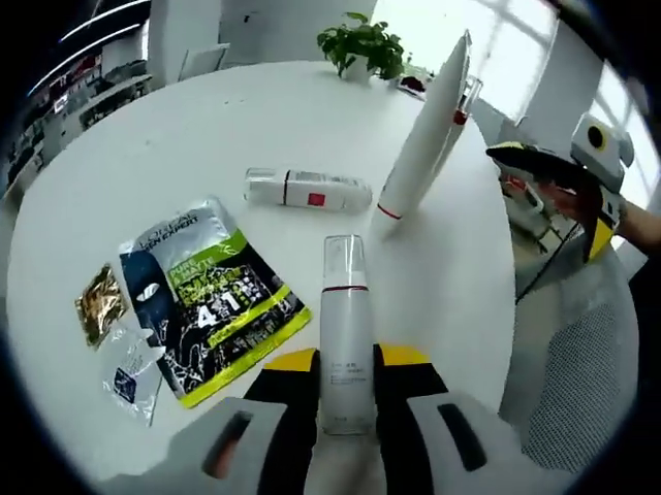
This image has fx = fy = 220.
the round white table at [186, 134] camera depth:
26.5 centimeters.
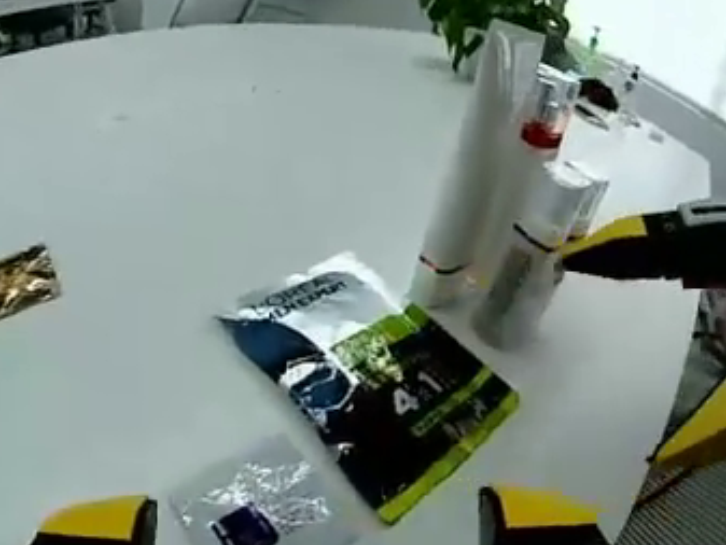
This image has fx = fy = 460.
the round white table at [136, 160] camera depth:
39.4 centimeters.
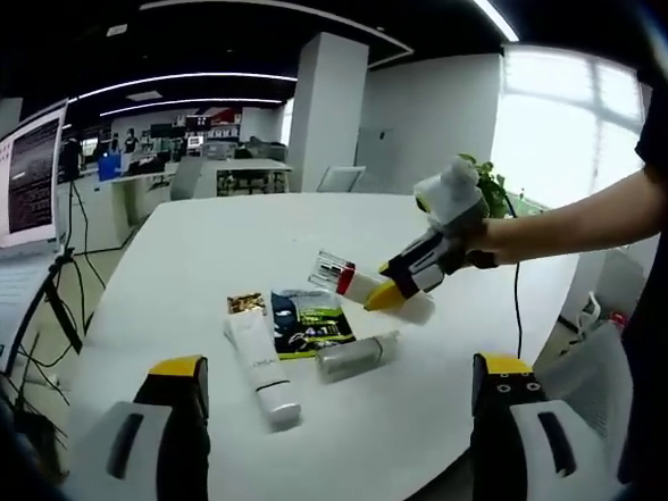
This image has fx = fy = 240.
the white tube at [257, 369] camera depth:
24.3 centimeters.
